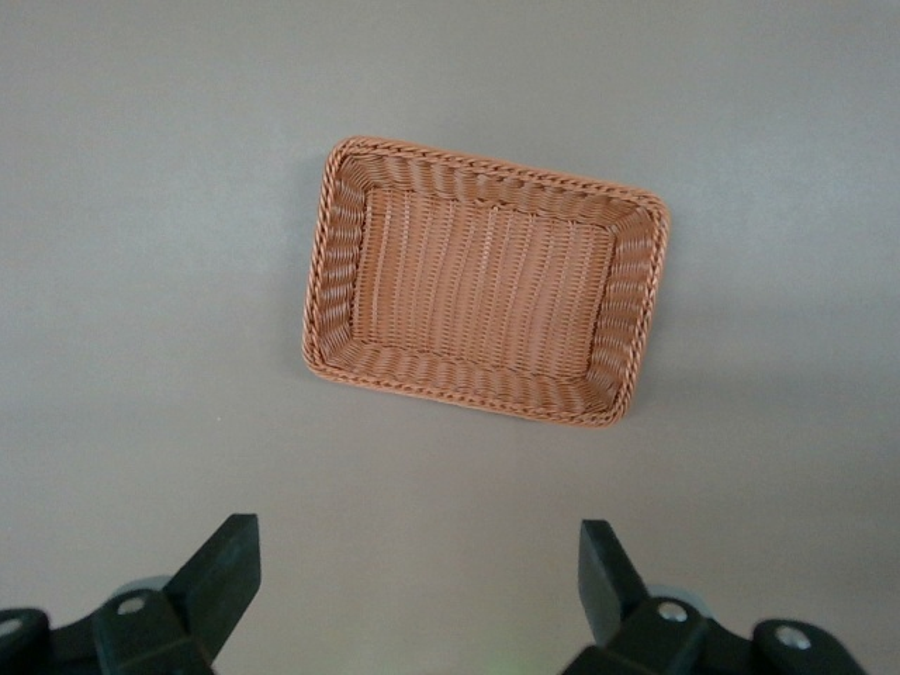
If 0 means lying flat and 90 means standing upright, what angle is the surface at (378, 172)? 63 deg
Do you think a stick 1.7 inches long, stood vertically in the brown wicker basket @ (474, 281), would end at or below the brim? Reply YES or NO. YES
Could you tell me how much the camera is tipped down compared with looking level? 82 deg
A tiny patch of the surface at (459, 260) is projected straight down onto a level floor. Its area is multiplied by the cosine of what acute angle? 0 deg
